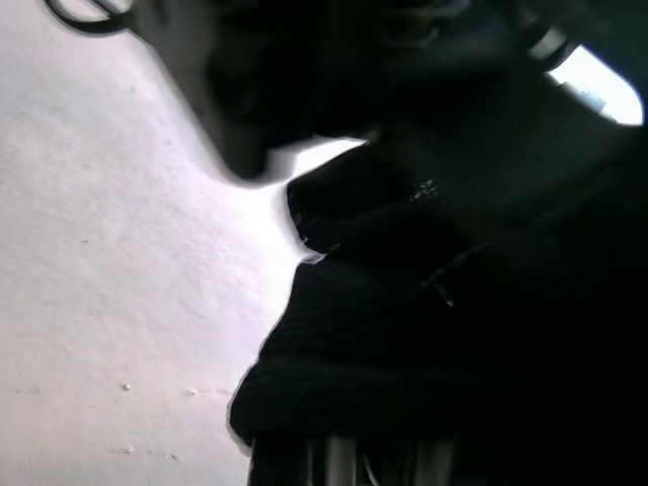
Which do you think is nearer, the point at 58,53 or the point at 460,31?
the point at 460,31

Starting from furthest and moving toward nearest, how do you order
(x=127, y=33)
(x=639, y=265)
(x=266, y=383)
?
(x=127, y=33), (x=266, y=383), (x=639, y=265)

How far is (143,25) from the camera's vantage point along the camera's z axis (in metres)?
0.10

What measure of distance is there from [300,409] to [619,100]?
10.6cm

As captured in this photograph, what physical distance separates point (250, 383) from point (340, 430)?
19 millimetres

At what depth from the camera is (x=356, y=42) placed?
5.8 cm

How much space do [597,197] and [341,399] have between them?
0.04 metres

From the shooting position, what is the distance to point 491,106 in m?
0.06

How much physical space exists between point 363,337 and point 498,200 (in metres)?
0.03

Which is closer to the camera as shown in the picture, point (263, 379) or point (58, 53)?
point (263, 379)

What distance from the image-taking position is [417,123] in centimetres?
6.2

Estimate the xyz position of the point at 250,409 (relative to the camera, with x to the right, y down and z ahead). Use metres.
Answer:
(-0.011, 0.027, 0.063)

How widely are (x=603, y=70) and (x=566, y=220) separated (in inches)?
2.52

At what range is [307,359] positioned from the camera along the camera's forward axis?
6.7 cm

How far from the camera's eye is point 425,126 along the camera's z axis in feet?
0.20

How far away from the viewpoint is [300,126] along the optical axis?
0.09 m

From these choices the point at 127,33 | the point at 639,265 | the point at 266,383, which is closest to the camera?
the point at 639,265

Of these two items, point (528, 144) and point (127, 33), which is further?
point (127, 33)

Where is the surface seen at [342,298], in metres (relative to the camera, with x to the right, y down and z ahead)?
(0.004, 0.010, 0.074)

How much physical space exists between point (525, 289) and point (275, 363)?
0.141 feet

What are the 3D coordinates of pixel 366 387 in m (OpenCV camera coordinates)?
(0.007, 0.021, 0.059)

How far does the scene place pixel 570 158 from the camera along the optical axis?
56 mm

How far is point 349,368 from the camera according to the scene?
6.3 centimetres
